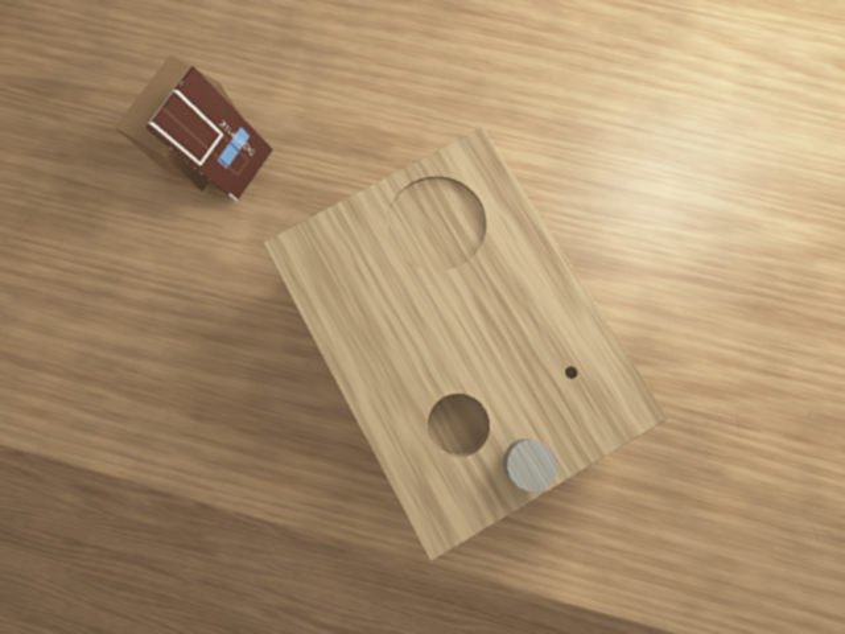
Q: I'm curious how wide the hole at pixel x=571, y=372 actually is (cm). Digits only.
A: 0.7
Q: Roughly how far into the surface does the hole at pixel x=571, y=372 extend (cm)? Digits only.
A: 0.8
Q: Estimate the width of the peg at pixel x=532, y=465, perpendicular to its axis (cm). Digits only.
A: 2.4
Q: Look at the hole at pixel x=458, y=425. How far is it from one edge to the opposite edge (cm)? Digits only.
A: 3.2
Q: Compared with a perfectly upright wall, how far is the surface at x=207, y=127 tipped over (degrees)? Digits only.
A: 25
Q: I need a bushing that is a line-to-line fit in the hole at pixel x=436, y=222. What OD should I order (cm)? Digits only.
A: 5.5
